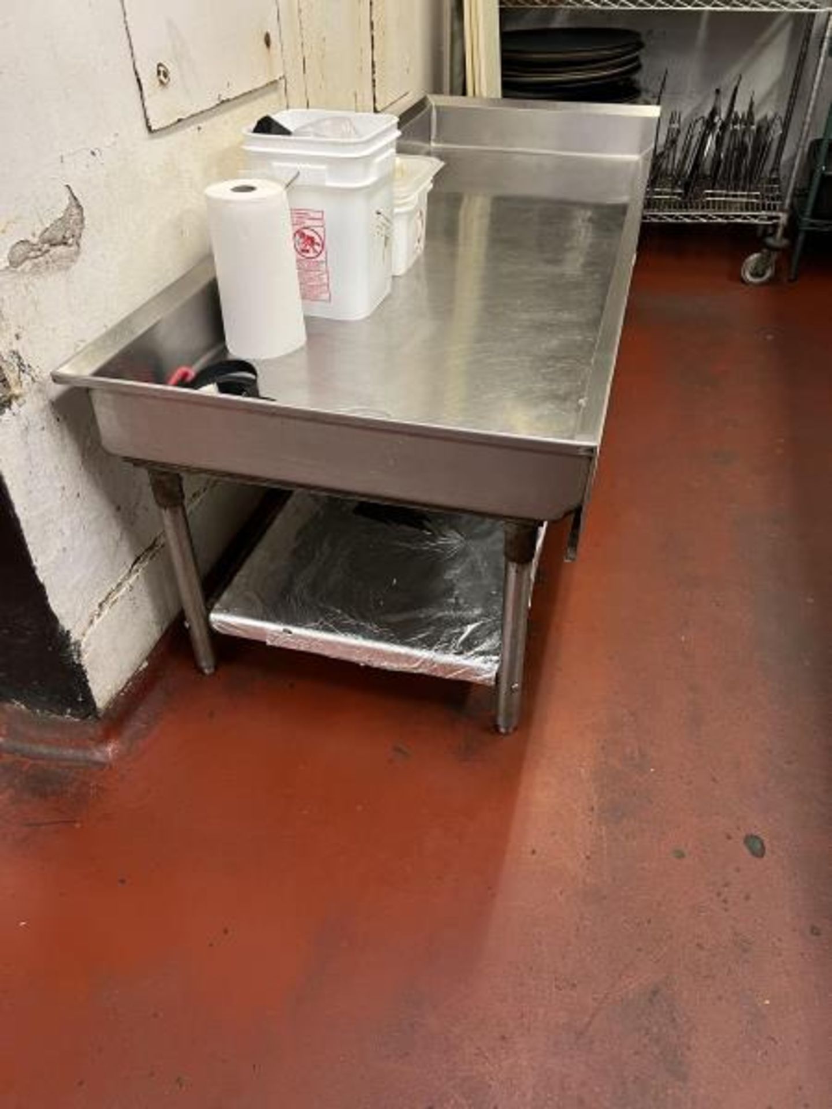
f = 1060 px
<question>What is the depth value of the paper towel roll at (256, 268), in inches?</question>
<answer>64.2 in</answer>
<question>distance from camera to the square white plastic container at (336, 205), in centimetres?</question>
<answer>169.4 cm</answer>
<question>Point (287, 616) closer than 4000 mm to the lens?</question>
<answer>yes</answer>
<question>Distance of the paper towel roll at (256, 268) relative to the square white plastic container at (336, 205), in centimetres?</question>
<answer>17.9 cm</answer>
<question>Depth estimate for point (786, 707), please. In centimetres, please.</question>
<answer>199.6 cm</answer>
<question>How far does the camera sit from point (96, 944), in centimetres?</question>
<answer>163.6 cm</answer>
